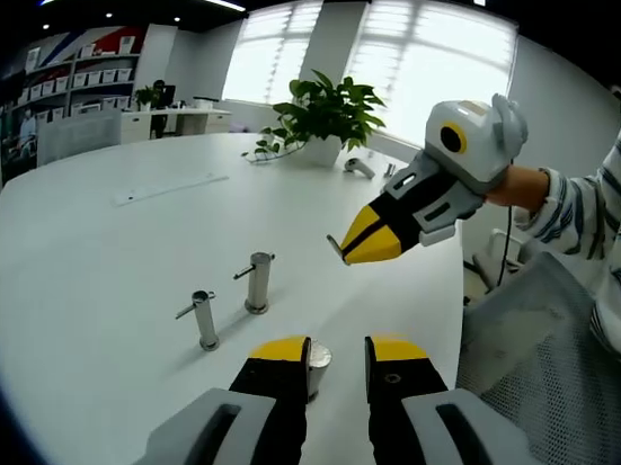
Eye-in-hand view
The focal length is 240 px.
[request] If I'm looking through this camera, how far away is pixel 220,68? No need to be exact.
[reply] 3.3 m.
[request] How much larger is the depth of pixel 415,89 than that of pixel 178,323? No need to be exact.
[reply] 1.7 m.
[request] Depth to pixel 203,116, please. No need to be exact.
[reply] 2.6 m.
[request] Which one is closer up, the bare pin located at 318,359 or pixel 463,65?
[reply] The bare pin located at 318,359.
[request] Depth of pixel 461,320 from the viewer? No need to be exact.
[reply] 0.3 m.
